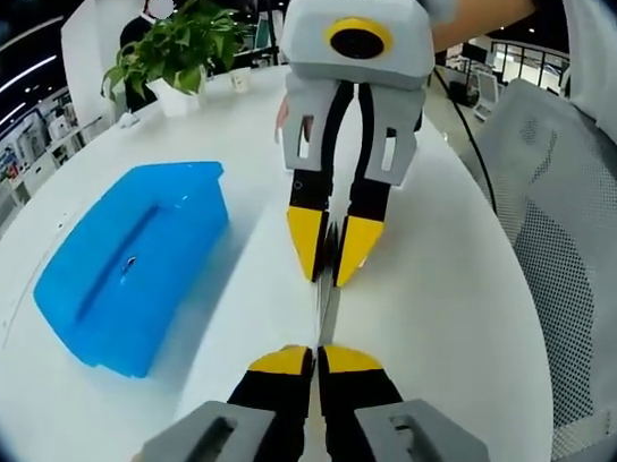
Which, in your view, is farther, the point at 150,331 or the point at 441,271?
the point at 441,271

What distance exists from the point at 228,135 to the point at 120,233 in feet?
0.795

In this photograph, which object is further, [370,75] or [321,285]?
[321,285]

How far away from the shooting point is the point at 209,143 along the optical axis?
341 millimetres

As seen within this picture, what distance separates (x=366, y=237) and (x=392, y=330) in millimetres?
58

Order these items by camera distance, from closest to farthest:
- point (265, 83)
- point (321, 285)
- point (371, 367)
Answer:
point (371, 367) < point (321, 285) < point (265, 83)

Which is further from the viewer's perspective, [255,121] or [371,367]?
[255,121]

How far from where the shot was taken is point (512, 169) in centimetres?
21.2

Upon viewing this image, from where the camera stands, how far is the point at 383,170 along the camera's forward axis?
0.408 ft

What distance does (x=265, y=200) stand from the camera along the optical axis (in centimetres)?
22.0

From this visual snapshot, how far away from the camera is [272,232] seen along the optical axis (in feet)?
0.621

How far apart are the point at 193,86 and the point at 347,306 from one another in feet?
1.884

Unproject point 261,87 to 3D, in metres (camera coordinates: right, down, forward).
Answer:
(-0.156, -0.472, 0.675)

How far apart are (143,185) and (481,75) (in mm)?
2565

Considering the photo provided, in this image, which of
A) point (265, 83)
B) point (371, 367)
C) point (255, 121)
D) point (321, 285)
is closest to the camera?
point (371, 367)

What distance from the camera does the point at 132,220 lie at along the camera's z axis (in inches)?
7.77

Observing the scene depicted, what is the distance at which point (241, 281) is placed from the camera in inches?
6.16

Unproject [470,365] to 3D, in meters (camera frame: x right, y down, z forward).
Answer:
(0.097, 0.080, 0.102)

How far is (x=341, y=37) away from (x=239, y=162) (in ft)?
0.755

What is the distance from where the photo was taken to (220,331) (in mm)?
130

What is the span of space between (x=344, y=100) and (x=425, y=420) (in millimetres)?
154

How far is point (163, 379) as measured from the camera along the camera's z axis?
0.339ft

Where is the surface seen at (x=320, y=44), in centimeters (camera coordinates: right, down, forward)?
(0.5, -8.3, 8.3)
